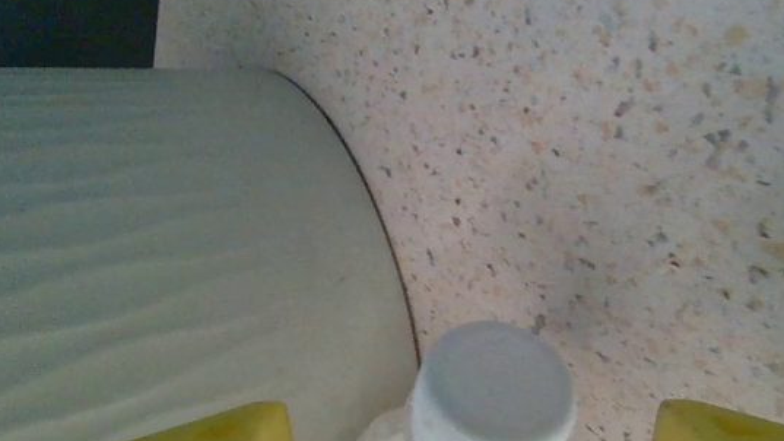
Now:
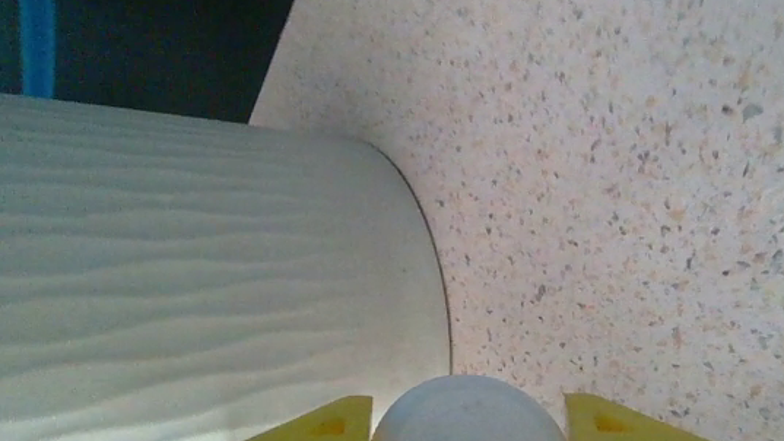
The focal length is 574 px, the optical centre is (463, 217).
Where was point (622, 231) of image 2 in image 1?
[673, 260]
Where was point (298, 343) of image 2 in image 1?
[188, 421]
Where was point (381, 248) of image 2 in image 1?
[306, 250]
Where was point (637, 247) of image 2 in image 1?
[700, 291]
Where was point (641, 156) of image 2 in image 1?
[713, 139]
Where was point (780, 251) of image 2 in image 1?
out of view
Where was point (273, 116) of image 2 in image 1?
[178, 31]
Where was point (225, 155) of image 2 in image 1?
[38, 141]
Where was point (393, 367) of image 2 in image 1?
[340, 411]
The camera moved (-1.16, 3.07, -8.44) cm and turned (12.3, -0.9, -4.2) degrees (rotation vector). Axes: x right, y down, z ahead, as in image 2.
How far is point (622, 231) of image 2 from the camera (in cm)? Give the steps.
Same point in image 1: (673, 260)
Lens distortion: small
With the camera's turn undone = (673, 260) rotated by (-12.3, 0.9, 4.2) degrees = (684, 405)
Parallax in y = 405 − 231 = 174 px
Pixels from centre = 405 − 217 = 188 px
Depth = (focal length × move down − pixels from centre × move ahead) / parallax = (574 × 3.07 − 188 × (-8.44)) / 174 = (1762.18 − (-1586.72)) / 174 = 3348.9 / 174 = 19.2 cm
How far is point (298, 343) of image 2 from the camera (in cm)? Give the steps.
Same point in image 1: (188, 421)
Lens distortion: small
With the camera's turn undone = (188, 421) rotated by (-12.3, 0.9, 4.2) degrees = (151, 548)
Parallax in y = 548 − 343 = 205 px
Pixels from centre = 548 − 217 = 331 px
Depth = (focal length × move down − pixels from centre × move ahead) / parallax = (574 × 3.07 − 331 × (-8.44)) / 205 = (1762.18 − (-2793.64)) / 205 = 4555.82 / 205 = 22.2 cm
